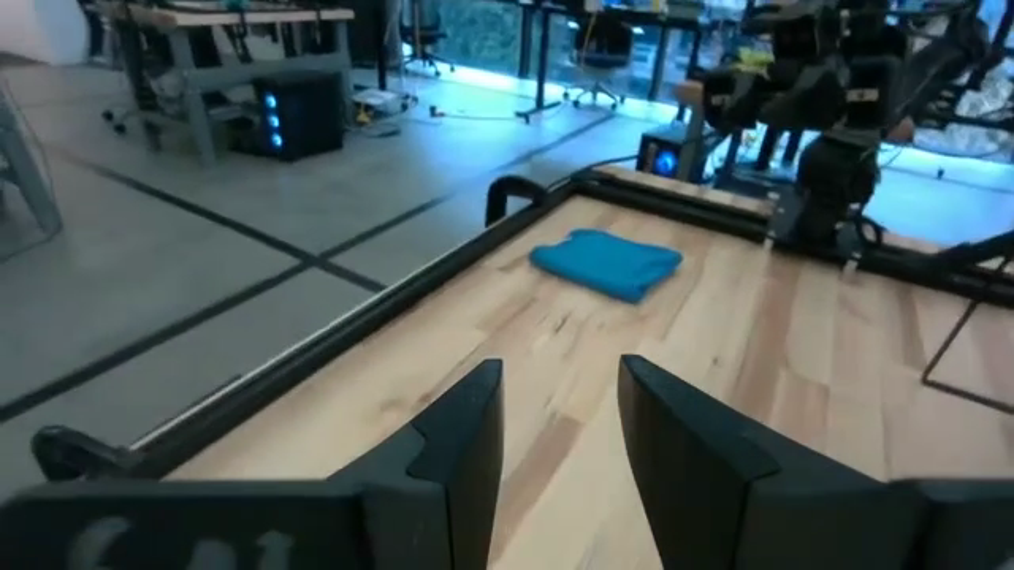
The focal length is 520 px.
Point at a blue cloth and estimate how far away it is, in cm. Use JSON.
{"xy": [618, 266], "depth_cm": 62.9}
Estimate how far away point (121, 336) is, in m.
1.679
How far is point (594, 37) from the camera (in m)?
4.169
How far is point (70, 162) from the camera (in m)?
2.929
